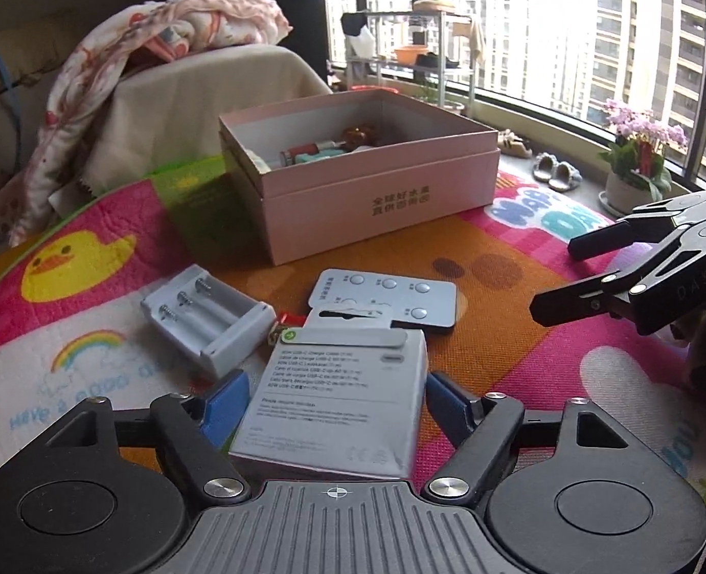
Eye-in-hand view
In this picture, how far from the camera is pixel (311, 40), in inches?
37.4 in
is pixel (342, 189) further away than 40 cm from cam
No
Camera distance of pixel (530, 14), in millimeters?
1754 mm
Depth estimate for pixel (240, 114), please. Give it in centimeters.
35.5 cm
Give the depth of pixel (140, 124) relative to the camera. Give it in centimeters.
37.9 cm
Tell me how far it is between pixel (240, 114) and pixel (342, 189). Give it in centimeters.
19.5 cm
